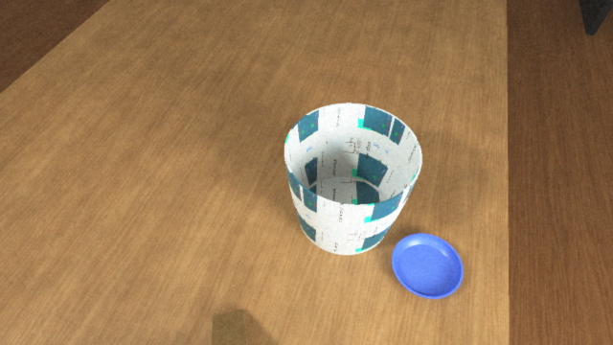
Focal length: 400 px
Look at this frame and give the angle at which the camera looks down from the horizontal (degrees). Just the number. 52
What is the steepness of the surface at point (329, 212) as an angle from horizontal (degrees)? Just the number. 86
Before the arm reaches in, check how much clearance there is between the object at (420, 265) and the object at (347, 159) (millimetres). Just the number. 21
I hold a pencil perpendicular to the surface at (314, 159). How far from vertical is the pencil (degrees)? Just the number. 83
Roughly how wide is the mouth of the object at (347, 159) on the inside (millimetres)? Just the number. 165
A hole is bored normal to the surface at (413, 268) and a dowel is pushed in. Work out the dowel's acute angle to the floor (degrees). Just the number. 90
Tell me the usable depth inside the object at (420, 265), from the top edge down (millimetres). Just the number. 12
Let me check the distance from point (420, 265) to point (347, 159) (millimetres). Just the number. 189
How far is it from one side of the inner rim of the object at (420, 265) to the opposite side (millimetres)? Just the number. 90
